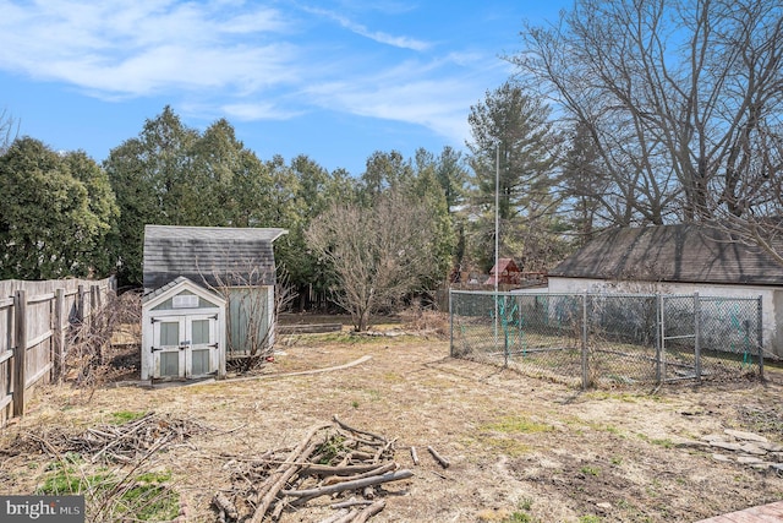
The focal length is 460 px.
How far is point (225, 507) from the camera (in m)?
3.98
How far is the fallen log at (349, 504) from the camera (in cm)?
415.6
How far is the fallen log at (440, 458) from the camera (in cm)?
523.0
